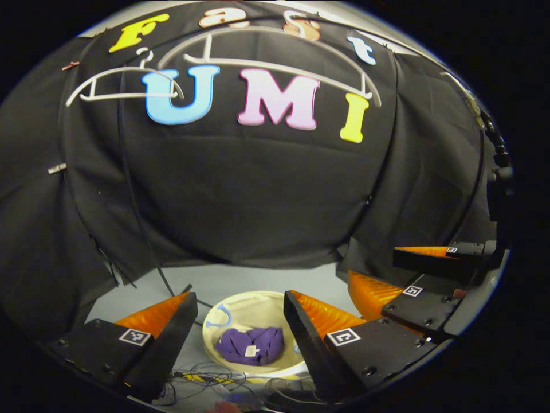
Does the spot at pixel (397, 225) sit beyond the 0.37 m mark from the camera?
Yes
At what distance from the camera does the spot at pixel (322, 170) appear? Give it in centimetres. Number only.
83.0
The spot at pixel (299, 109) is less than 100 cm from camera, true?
Yes
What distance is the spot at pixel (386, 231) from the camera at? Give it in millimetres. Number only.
953
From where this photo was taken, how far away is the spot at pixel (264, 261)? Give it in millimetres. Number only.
1117
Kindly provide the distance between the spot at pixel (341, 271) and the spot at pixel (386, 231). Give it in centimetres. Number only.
48.2
